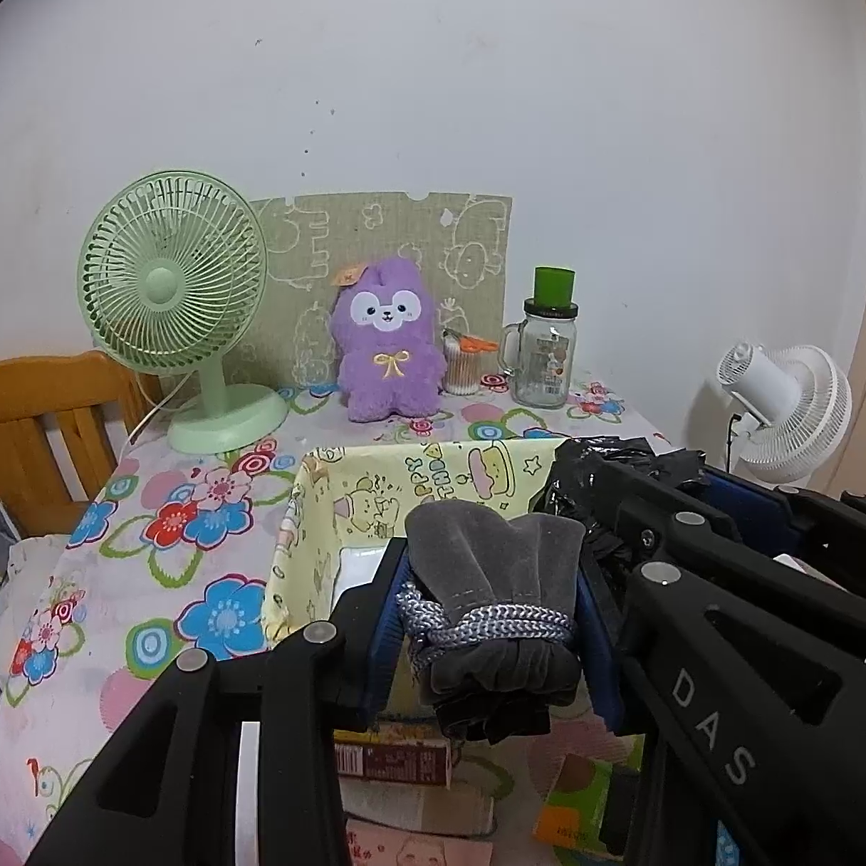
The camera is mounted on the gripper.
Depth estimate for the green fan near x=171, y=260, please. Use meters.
About 0.303 m.
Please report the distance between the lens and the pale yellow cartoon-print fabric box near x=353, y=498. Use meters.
About 0.302 m.
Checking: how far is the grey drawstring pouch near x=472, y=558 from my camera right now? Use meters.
About 0.099 m.
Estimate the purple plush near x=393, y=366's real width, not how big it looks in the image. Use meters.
About 0.120 m.
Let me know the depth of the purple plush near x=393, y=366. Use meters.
About 0.518 m.
